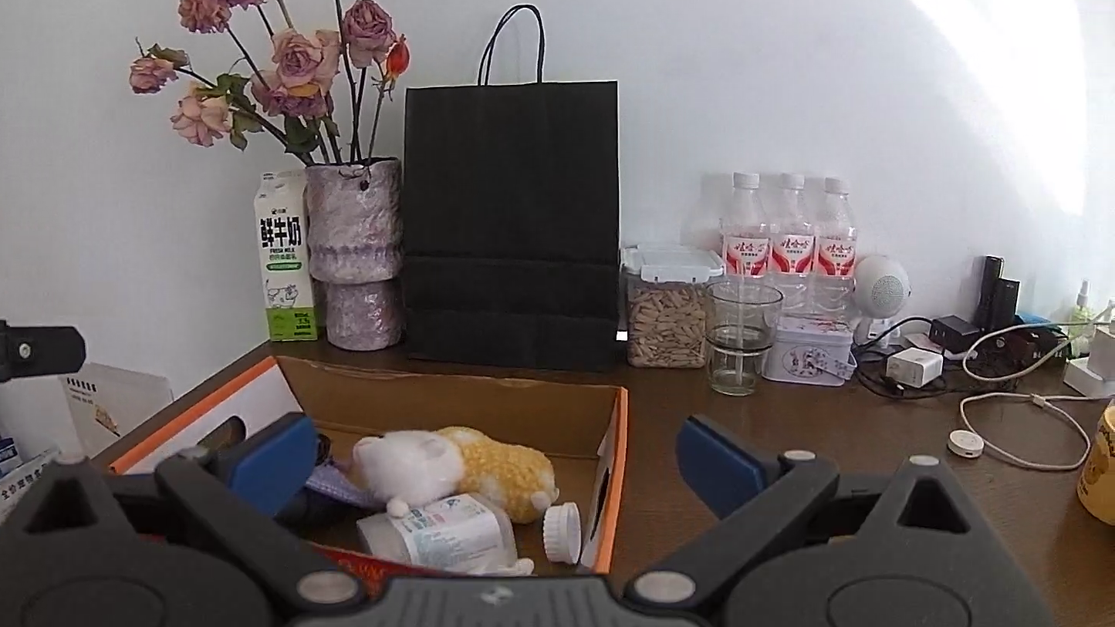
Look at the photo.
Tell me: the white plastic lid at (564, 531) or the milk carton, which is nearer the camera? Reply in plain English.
I'd say the white plastic lid.
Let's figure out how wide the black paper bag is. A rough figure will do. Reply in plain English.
Around 25 cm, I'd say.
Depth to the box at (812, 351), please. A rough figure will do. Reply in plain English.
Maybe 57 cm.
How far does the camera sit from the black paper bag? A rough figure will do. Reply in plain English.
Looks like 64 cm.
